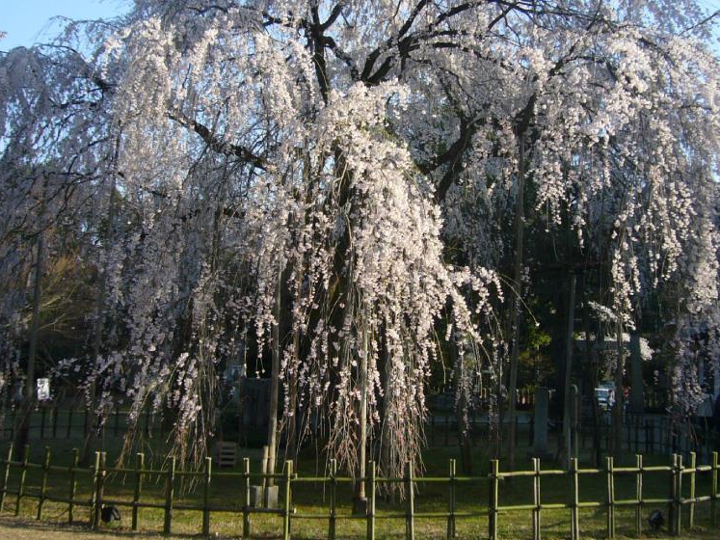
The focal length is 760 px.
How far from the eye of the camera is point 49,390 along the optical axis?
23.0 meters

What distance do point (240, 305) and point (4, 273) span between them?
12.6 feet

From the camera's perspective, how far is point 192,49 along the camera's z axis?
835 centimetres

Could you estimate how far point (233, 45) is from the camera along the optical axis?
8167mm

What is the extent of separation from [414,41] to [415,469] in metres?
5.45

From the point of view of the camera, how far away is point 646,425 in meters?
16.2

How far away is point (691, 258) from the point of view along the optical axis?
8497 mm

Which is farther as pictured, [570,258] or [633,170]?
[570,258]

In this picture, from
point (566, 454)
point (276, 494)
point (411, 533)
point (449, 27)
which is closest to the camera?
point (411, 533)

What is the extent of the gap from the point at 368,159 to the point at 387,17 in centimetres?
330

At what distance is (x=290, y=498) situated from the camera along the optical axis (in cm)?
742

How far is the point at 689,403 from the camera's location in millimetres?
9447

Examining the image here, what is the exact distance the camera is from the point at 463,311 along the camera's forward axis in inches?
309

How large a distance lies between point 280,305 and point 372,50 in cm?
371

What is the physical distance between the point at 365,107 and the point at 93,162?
3.77m

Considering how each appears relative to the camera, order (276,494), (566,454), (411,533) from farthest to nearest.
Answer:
(566,454), (276,494), (411,533)

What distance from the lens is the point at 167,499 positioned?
759 cm

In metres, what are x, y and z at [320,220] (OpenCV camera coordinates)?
(-0.40, -0.50, 7.66)

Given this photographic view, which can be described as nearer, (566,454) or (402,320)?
(402,320)

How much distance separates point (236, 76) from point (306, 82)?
0.96m

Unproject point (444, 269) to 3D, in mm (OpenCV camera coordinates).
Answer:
(867, -5, 7728)

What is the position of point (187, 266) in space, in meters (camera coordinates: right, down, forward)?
(-2.01, -0.04, 8.93)

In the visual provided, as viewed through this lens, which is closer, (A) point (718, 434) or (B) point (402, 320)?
(B) point (402, 320)
